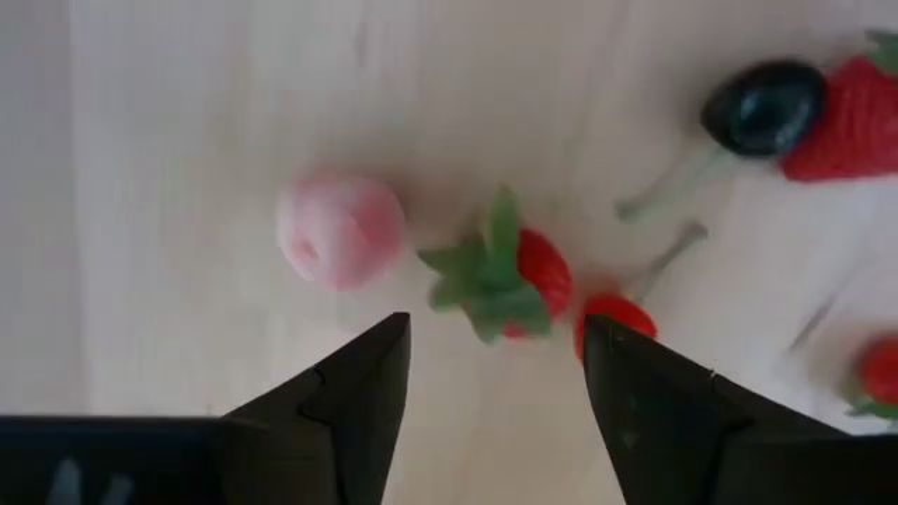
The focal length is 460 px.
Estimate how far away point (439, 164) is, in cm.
13.2
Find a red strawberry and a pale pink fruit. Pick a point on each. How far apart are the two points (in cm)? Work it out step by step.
Red strawberry: at (877, 366), depth ≈ 15.5 cm
Pale pink fruit: at (341, 222), depth ≈ 11.3 cm
Gap across the image ≈ 18.0 cm
Depth gap = 15.5 - 11.3 = 4.2 cm
Straight-line distance = √(gap across the image² + depth gap²) = √(18.0² + 4.2²) = 18.5 cm
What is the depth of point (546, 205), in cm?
13.7
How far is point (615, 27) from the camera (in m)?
0.119
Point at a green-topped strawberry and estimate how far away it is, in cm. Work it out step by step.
Location: (503, 271)
Opposite edges: (463, 239), (537, 334)
Size in pixels = √((537 - 463)² + (334 - 239)²) = 120 px
Real size ≈ 3.6 cm
Distance from the camera = focal length · real size / size in pixels = 460 · 3.6 / 120 = 13.8 cm
